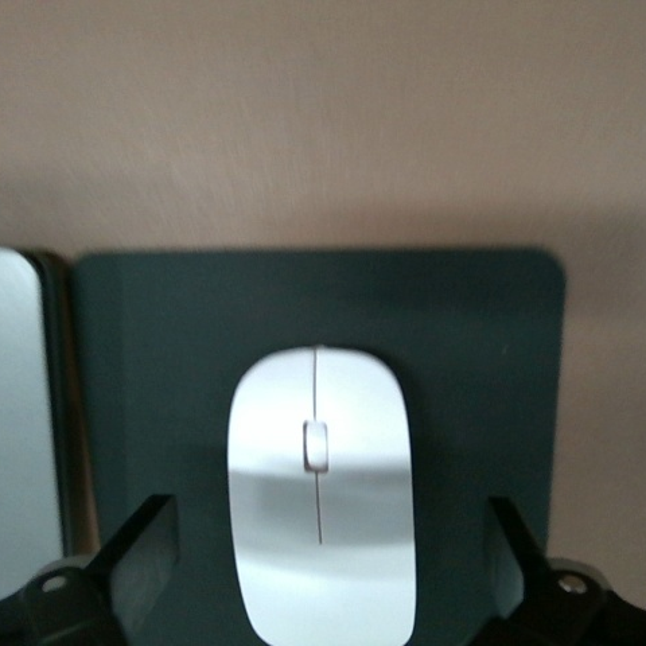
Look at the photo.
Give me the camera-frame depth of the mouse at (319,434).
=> 16.1 centimeters
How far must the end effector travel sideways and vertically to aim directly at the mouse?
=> Left: 0.3 centimeters, up: 3.0 centimeters
